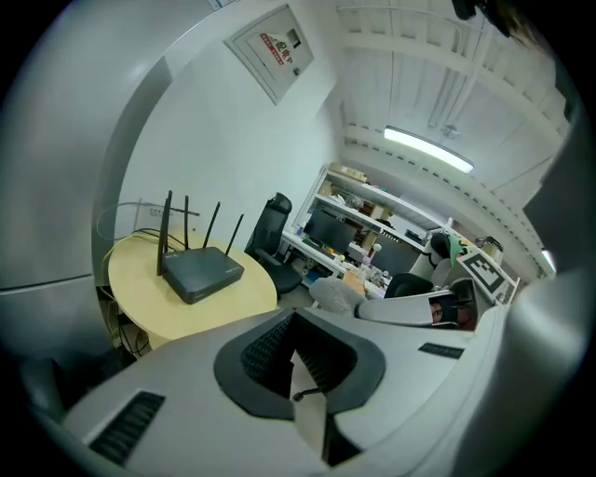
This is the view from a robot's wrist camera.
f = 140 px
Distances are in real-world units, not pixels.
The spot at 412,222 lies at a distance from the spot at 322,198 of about 5 feet.
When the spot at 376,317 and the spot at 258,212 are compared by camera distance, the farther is the spot at 258,212.
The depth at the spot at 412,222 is 7 feet.
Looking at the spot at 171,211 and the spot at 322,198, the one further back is the spot at 322,198.
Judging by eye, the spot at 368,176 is 9 feet from the camera.
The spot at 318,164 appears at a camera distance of 7 feet.
